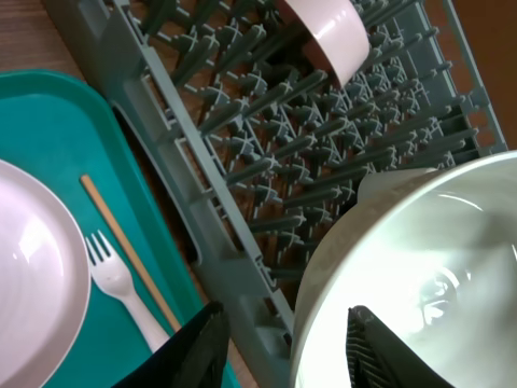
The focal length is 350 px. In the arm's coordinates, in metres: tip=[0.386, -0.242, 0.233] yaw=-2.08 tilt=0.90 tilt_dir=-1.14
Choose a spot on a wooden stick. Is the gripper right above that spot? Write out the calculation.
Wooden stick: pixel (85, 179)
Spot straight below the gripper: (114, 288)
Offset right in the picture: about -0.031 m
Offset up in the picture: about 0.085 m
Picture right, in the arm's axes = (cos(yaw), sin(yaw)) = (cos(-2.08), sin(-2.08)) = (-0.487, -0.873)
Picture up, in the arm's axes = (-sin(yaw), cos(yaw)) = (0.873, -0.487)
Move = offset right * picture right + offset up * picture up = -0.031 * (-0.487, -0.873) + 0.085 * (0.873, -0.487) = (0.089, -0.014) m
New position = tip + move = (0.386, -0.242) + (0.089, -0.014) = (0.475, -0.256) m
Distance to move = sqrt(0.089^2 + (-0.014)^2) = 0.090 m
Lined up (within 0.02 m)? 0.090 >= 0.02, so no
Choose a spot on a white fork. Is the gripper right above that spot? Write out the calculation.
White fork: pixel (111, 275)
Spot straight below the gripper: (114, 288)
Offset right in the picture: about -0.004 m
Offset up in the picture: about 0.011 m
Picture right, in the arm's axes = (cos(yaw), sin(yaw)) = (cos(-2.08), sin(-2.08)) = (-0.487, -0.873)
Picture up, in the arm's axes = (-sin(yaw), cos(yaw)) = (0.873, -0.487)
Move = offset right * picture right + offset up * picture up = -0.004 * (-0.487, -0.873) + 0.011 * (0.873, -0.487) = (0.012, -0.002) m
New position = tip + move = (0.386, -0.242) + (0.012, -0.002) = (0.398, -0.244) m
Distance to move = sqrt(0.012^2 + (-0.002)^2) = 0.012 m
Lined up (within 0.02 m)? 0.012 < 0.02, so yes
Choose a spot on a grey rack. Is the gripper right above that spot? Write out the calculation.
Grey rack: pixel (262, 163)
Spot straight below the gripper: (114, 288)
Offset right in the picture: about 0.086 m
Offset up in the picture: about 0.102 m
Picture right, in the arm's axes = (cos(yaw), sin(yaw)) = (cos(-2.08), sin(-2.08)) = (-0.487, -0.873)
Picture up, in the arm's axes = (-sin(yaw), cos(yaw)) = (0.873, -0.487)
Move = offset right * picture right + offset up * picture up = 0.086 * (-0.487, -0.873) + 0.102 * (0.873, -0.487) = (0.047, -0.125) m
New position = tip + move = (0.386, -0.242) + (0.047, -0.125) = (0.433, -0.367) m
Distance to move = sqrt(0.047^2 + (-0.125)^2) = 0.134 m
Lined up (within 0.02 m)? 0.134 >= 0.02, so no
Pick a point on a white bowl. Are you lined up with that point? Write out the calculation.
White bowl: pixel (473, 248)
Spot straight below the gripper: (114, 288)
Offset right in the picture: about 0.081 m
Offset up in the picture: about 0.023 m
Picture right, in the arm's axes = (cos(yaw), sin(yaw)) = (cos(-2.08), sin(-2.08)) = (-0.487, -0.873)
Picture up, in the arm's axes = (-sin(yaw), cos(yaw)) = (0.873, -0.487)
Move = offset right * picture right + offset up * picture up = 0.081 * (-0.487, -0.873) + 0.023 * (0.873, -0.487) = (-0.019, -0.082) m
New position = tip + move = (0.386, -0.242) + (-0.019, -0.082) = (0.367, -0.324) m
Distance to move = sqrt((-0.019)^2 + (-0.082)^2) = 0.084 m
Lined up (within 0.02 m)? 0.084 >= 0.02, so no
